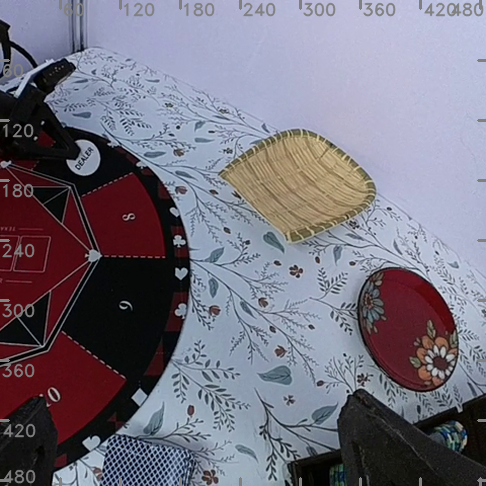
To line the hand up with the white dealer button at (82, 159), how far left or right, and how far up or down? Left by 0.146 m and up by 0.001 m
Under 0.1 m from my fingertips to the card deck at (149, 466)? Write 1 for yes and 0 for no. 0
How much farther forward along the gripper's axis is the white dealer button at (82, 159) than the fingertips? 0.376 m
